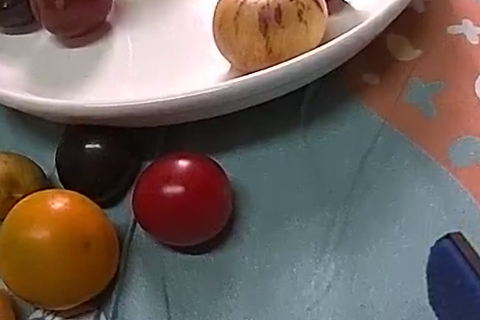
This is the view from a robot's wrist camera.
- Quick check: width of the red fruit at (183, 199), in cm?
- 3.1 cm.
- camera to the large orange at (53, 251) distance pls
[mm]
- 152 mm.
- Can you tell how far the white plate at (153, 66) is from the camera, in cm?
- 24.2 cm.
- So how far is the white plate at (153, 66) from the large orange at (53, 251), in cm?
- 10.9 cm.
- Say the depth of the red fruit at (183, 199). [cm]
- 16.5 cm.
